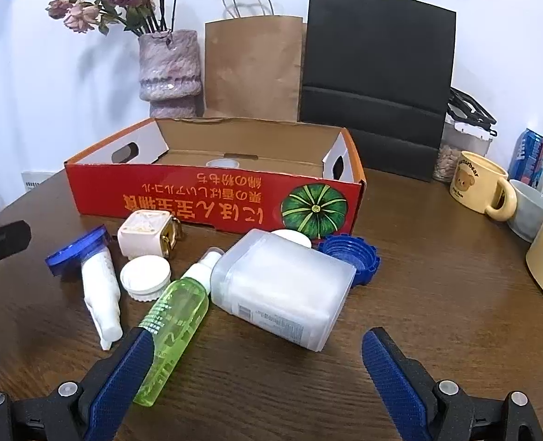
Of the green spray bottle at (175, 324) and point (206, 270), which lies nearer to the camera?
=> green spray bottle at (175, 324)
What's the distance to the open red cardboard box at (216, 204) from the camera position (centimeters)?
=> 26.0
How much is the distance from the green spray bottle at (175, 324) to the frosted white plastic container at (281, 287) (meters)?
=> 0.067
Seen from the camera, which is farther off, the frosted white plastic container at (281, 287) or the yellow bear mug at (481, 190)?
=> yellow bear mug
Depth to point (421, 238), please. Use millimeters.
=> 296
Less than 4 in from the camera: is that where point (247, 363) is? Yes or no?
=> No.
